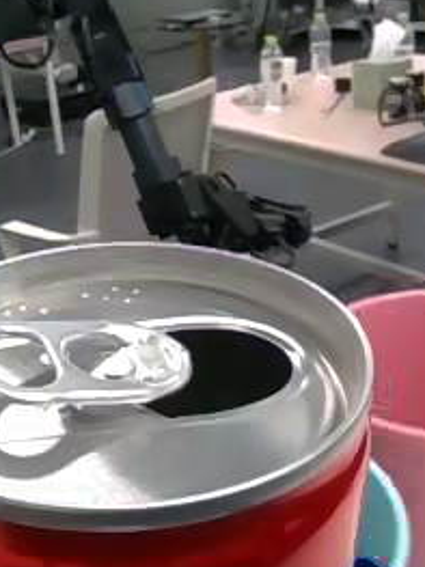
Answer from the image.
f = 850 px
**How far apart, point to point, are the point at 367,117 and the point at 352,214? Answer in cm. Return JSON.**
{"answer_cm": 128.1}

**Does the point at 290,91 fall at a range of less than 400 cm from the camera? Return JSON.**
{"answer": true}

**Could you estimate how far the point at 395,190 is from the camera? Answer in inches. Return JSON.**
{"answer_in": 159.4}

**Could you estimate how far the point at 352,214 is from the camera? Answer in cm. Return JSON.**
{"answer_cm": 355.4}

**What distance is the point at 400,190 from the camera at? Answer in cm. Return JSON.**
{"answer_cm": 406.6}

